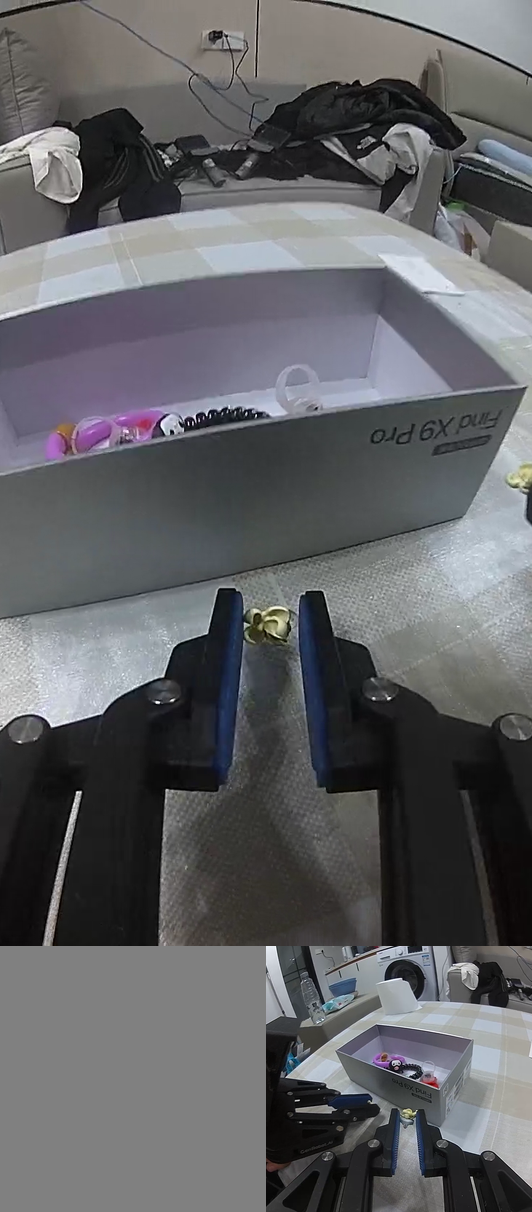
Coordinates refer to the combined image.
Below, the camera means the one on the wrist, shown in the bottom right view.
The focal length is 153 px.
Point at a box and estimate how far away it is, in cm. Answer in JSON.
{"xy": [416, 1093], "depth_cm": 15.1}
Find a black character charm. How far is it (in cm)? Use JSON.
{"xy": [396, 1066], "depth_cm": 23.4}
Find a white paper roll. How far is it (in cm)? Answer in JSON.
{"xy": [396, 997], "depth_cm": 46.2}
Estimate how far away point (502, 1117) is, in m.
0.156
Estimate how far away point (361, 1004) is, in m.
0.573
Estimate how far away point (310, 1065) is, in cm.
33.6
